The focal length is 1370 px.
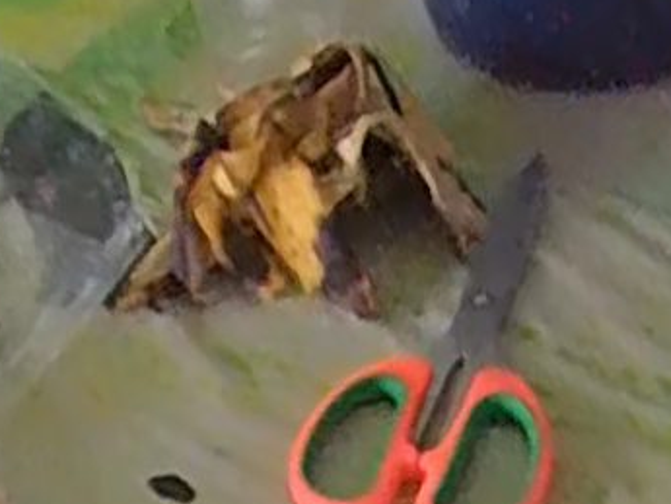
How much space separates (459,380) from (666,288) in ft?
0.309

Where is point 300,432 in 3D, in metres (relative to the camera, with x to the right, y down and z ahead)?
(-0.011, 0.057, 0.438)

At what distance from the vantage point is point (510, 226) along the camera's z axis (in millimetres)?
528

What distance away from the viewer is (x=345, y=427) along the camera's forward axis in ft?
1.426

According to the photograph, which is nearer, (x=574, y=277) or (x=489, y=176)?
(x=574, y=277)

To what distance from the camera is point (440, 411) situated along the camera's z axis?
43.7cm

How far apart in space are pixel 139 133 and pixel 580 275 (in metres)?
0.215

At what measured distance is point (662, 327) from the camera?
475 millimetres

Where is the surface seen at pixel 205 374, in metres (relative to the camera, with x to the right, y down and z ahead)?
(-0.045, 0.042, 0.475)

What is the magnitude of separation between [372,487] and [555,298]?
10.9cm

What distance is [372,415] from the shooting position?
1.432ft

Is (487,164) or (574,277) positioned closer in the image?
(574,277)

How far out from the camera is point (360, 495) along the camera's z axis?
418 millimetres

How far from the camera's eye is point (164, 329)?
0.496 metres

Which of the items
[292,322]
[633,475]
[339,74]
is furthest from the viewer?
[339,74]

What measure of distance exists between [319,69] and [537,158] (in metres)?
0.099

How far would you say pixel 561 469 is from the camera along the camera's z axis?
1.370ft

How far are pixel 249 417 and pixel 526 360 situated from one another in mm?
93

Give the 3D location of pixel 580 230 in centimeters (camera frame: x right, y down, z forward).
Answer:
(9.4, -0.8, 52.7)

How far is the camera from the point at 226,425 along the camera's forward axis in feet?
1.493

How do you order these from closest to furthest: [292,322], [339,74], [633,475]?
[633,475] → [292,322] → [339,74]

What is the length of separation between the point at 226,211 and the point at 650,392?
17.5 cm
